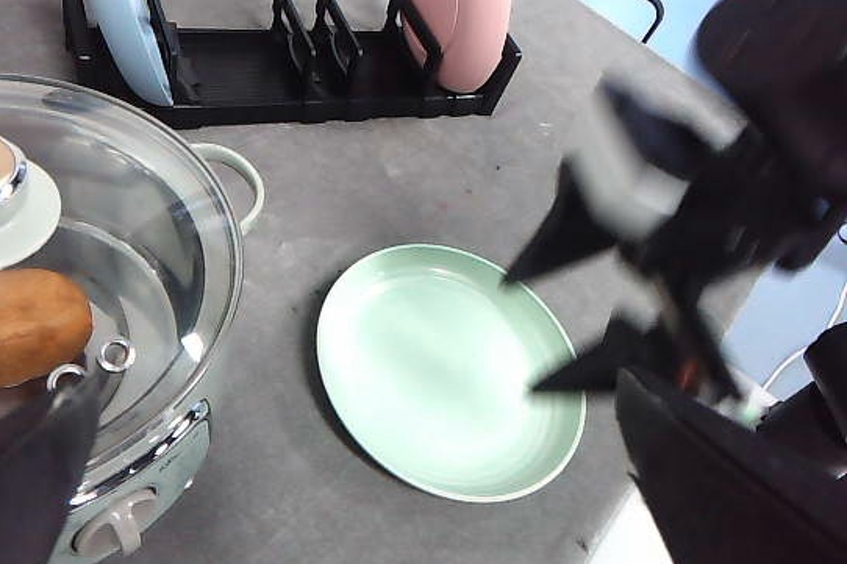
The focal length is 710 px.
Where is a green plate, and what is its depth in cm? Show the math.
Position in the image: (435, 352)
Edge pixels: (348, 270), (553, 476)
Span in the image = √((553 - 348)² + (476 - 270)²) = 291 px
Real span ≈ 20.3 cm
Distance = focal length · real span / span in the image = 710 · 20.3 / 291 = 49.5 cm
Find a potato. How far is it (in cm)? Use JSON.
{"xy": [0, 328], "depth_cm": 35.7}
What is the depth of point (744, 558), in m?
0.080
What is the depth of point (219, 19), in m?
0.737
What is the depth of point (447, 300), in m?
0.571
